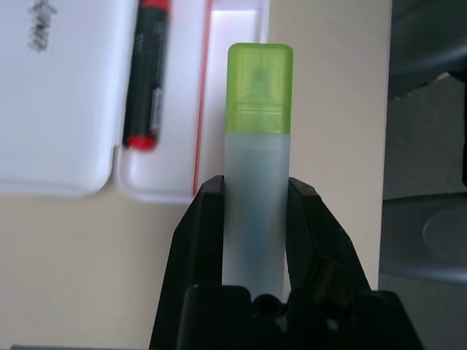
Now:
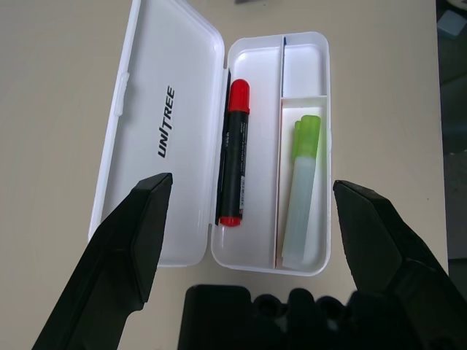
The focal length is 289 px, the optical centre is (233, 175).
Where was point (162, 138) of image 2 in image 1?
[40, 24]
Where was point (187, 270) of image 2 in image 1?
[90, 202]
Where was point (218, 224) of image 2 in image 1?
[126, 147]
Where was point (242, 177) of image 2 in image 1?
[158, 90]
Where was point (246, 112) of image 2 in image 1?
[164, 9]
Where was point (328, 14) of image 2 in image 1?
out of view
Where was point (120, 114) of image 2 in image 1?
out of view
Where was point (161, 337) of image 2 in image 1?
[60, 279]
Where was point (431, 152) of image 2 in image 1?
[375, 68]
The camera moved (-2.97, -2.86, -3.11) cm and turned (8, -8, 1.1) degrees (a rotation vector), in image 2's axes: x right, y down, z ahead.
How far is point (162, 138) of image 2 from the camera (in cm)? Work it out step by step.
Match in image 1: (40, 24)
Lens distortion: small
Corrected for the turn = (40, 24) rotated by (-8, 8, -1.1) degrees = (100, 84)
Disparity in x = 100 - 162 = -62 px
Pixels from centre = 100 - 233 = -133 px
Depth = (focal length × move right - pixels from centre × move ahead) / disparity = (289 × (-2.97) - (-133) × (-3.11)) / (-62) = (-858.33 - 413.63) / (-62) = -1271.96 / (-62) = 20.5 cm
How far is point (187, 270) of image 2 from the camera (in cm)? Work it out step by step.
Match in image 1: (90, 202)
Lens distortion: small
Corrected for the turn = (90, 202) rotated by (-8, 8, -1.1) degrees = (136, 243)
Disparity in x = 136 - 187 = -51 px
Pixels from centre = 136 - 233 = -97 px
Depth = (focal length × move right - pixels from centre × move ahead) / disparity = (289 × (-2.97) - (-97) × (-3.11)) / (-51) = (-858.33 - 301.67) / (-51) = -1160 / (-51) = 22.7 cm
